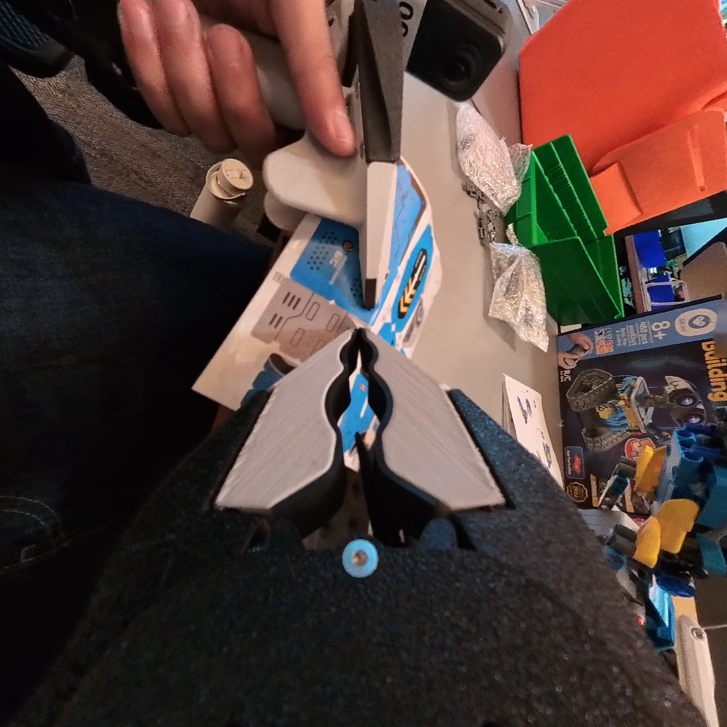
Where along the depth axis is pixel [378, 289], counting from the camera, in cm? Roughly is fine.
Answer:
16 cm
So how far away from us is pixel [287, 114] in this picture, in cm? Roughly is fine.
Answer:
15 cm
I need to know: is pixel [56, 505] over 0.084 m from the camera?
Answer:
yes
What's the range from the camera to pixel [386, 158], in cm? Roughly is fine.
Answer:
13 cm
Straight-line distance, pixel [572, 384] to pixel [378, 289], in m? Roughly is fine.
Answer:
0.56 m
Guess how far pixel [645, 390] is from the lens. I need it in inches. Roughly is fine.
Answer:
19 in
